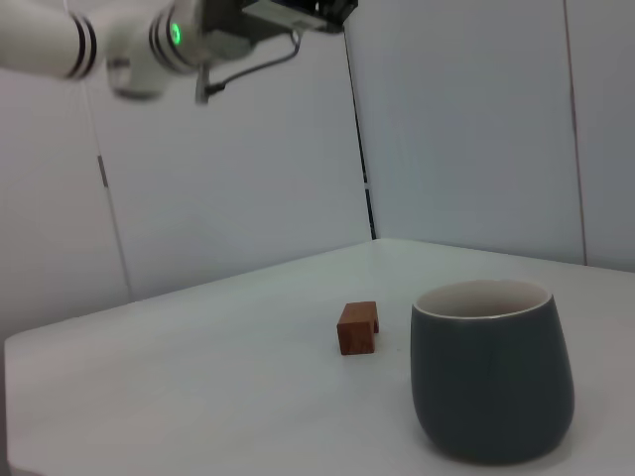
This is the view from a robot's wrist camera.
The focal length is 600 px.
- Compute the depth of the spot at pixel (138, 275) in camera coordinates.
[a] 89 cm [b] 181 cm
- a
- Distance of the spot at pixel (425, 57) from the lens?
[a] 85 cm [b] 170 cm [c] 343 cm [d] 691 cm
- a
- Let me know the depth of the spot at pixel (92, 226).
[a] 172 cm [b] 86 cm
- b
